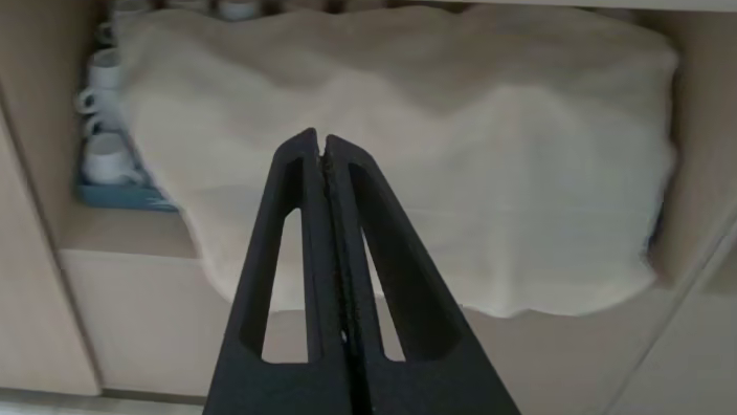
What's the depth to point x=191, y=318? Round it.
Estimated at 38in.

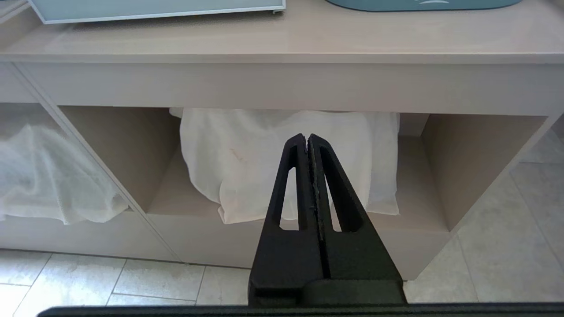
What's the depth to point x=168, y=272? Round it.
Estimated at 43in.

